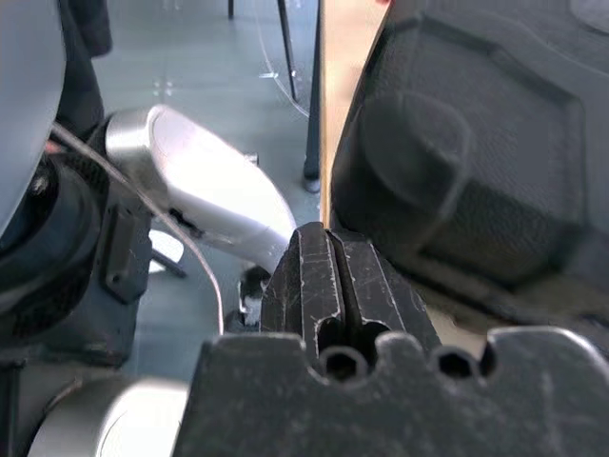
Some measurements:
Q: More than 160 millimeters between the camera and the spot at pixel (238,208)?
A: Yes
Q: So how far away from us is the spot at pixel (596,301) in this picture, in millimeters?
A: 109 millimeters
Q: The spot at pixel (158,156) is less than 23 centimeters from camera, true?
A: No
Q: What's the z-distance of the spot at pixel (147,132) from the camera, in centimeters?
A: 31.1 centimeters
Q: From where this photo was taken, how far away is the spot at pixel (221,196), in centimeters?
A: 38.7 centimeters
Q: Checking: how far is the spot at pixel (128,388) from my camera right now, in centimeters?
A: 26.3 centimeters
